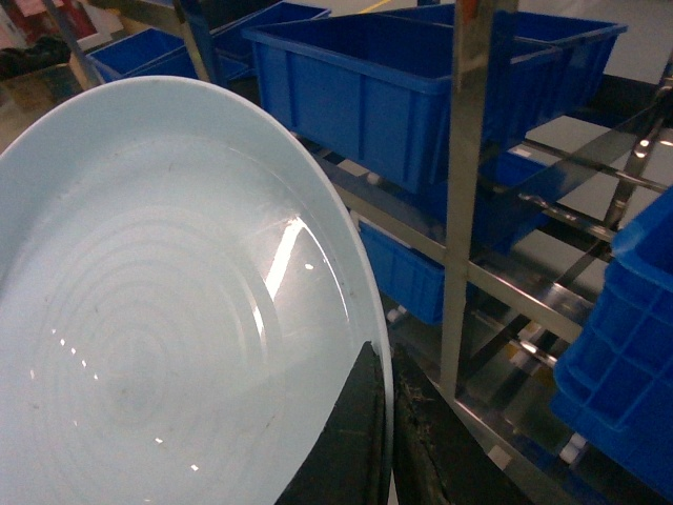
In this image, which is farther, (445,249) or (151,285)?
(445,249)

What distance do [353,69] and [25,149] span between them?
546mm

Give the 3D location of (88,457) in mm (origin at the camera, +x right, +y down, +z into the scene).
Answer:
(-80, 61, 131)

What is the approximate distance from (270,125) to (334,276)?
4.0 cm

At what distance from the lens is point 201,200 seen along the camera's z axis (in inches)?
5.19

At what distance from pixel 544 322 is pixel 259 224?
0.459 metres

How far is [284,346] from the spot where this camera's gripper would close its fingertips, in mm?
29

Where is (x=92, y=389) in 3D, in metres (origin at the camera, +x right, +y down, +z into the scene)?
(-0.082, 0.042, 0.137)

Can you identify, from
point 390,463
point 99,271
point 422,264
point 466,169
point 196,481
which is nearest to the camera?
point 390,463

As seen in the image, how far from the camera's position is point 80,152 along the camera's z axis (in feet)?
0.462

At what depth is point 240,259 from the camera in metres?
0.124

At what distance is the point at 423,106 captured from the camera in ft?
1.820

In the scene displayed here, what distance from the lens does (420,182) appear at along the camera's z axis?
2.080 feet

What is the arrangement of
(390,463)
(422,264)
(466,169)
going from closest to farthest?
(390,463) < (466,169) < (422,264)

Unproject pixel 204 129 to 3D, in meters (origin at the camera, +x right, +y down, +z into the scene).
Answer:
(-0.042, -0.040, 0.126)

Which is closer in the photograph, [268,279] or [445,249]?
[268,279]

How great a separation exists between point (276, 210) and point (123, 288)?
62mm

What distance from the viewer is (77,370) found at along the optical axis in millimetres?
139

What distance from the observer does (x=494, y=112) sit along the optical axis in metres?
0.414

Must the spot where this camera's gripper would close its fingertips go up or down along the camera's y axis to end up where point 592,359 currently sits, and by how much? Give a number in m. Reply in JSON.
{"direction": "down", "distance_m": 0.055}

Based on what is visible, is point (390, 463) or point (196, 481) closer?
point (390, 463)

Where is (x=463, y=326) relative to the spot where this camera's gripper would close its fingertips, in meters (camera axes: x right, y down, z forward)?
(0.178, 0.078, 0.561)

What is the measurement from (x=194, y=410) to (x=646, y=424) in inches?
14.10

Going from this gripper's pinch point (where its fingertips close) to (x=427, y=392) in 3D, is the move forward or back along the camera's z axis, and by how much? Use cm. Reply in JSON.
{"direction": "back", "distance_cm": 2.3}

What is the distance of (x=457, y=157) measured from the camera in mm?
455

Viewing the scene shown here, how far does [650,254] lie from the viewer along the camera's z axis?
1.059 ft

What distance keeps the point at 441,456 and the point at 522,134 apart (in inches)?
32.74
